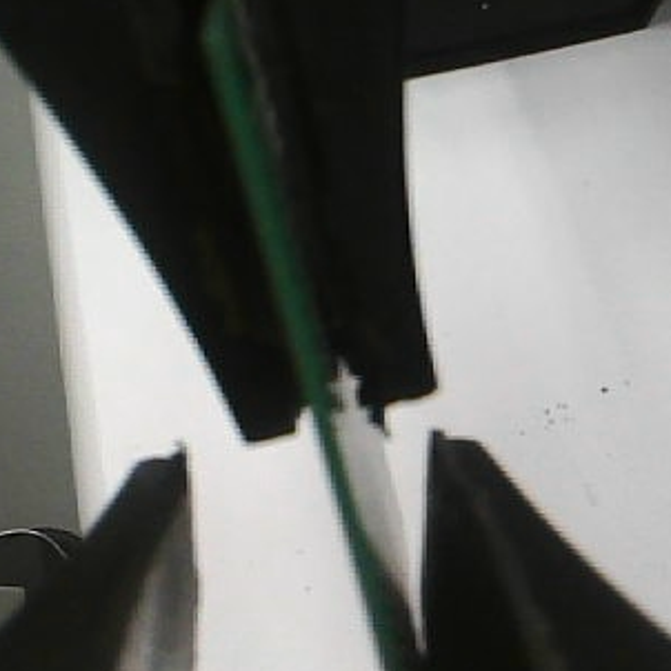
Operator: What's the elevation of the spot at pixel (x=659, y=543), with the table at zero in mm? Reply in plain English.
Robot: Measured up from the table, the spot at pixel (x=659, y=543) is at 0 millimetres.
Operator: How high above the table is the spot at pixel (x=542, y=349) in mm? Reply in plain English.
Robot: The spot at pixel (x=542, y=349) is 0 millimetres above the table.
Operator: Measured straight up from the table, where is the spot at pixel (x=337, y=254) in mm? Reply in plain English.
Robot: Relative to the table, the height of the spot at pixel (x=337, y=254) is 204 millimetres.
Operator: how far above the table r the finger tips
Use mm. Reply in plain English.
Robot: The tool tip's height over the table is 164 millimetres.
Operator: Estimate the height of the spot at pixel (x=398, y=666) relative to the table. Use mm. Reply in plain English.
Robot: Measured up from the table, the spot at pixel (x=398, y=666) is at 176 millimetres.
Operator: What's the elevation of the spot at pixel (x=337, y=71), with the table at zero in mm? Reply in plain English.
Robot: The spot at pixel (x=337, y=71) is 217 millimetres above the table.
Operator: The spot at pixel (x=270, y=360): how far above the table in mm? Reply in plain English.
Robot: The spot at pixel (x=270, y=360) is 197 millimetres above the table.
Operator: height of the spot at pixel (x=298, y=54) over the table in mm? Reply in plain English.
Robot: Relative to the table, the height of the spot at pixel (x=298, y=54) is 218 millimetres.
